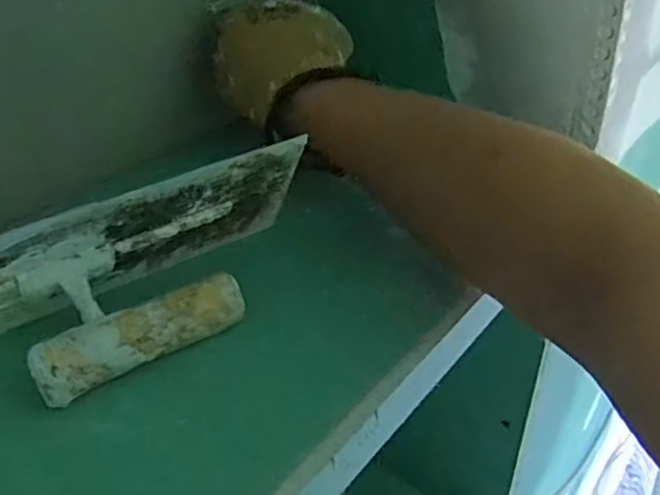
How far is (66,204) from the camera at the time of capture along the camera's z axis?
1.654 ft

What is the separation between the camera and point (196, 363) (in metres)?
0.389

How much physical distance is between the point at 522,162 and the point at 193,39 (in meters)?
0.318

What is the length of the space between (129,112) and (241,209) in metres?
0.183

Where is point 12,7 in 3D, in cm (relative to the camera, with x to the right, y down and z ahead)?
(-22.0, -16.6, 44.2)

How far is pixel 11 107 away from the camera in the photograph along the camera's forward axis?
458mm

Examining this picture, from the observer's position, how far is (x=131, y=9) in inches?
19.45

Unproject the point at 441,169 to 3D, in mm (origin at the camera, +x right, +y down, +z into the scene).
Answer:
(62, -44, 370)

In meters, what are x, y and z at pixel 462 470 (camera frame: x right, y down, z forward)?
(0.156, 0.265, 0.774)

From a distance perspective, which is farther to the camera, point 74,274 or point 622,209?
point 74,274

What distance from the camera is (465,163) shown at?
0.359 meters

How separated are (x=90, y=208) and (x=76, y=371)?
8.0 cm

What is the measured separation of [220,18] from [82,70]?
11.9 cm

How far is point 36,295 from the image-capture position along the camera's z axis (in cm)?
32.3

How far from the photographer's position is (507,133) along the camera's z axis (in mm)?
342

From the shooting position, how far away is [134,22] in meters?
0.500

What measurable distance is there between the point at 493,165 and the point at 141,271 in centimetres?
21.4

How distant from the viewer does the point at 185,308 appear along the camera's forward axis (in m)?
0.329

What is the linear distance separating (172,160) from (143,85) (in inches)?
2.57
